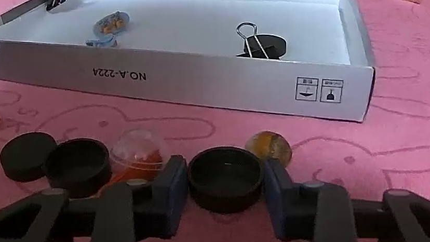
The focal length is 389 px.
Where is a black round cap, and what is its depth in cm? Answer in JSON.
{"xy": [227, 176], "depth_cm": 15.9}
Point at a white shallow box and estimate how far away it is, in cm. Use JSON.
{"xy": [177, 82], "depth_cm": 23.2}
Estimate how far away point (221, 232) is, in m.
0.152
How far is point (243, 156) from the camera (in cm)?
16.1
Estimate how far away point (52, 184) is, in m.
0.154
